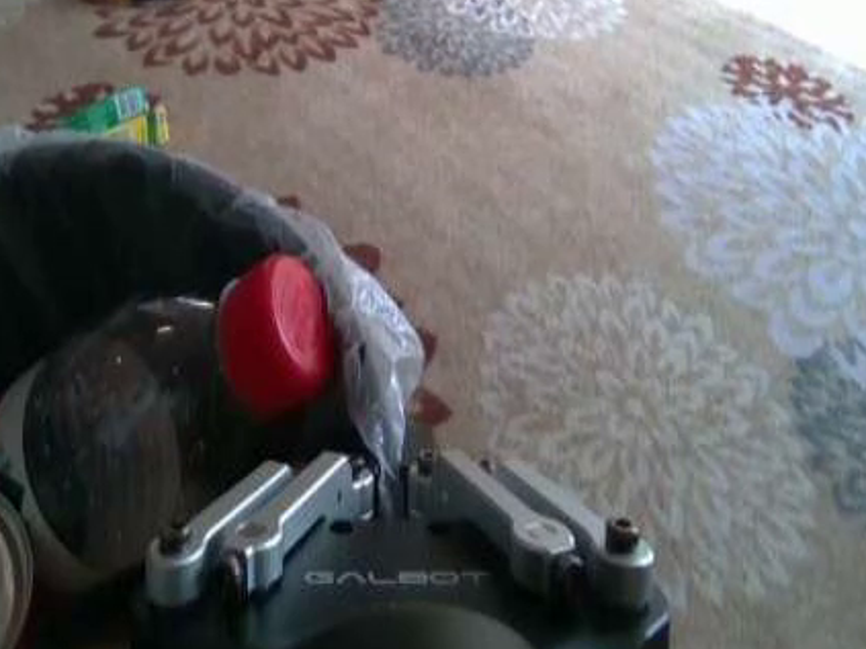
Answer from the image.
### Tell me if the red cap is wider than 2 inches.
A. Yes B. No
B

